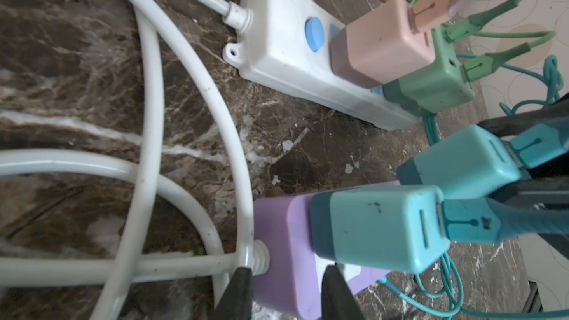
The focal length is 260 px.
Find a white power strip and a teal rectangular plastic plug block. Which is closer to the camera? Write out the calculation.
White power strip: at (274, 58), depth ≈ 13.3 cm
Teal rectangular plastic plug block: at (375, 226), depth ≈ 9.3 cm
Comparison: 9.3 < 13.3
Answer: teal rectangular plastic plug block
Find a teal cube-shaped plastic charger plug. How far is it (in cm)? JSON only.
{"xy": [435, 88], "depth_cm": 18.5}
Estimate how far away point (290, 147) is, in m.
0.164
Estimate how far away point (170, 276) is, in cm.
9.5
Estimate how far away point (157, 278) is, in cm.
9.3
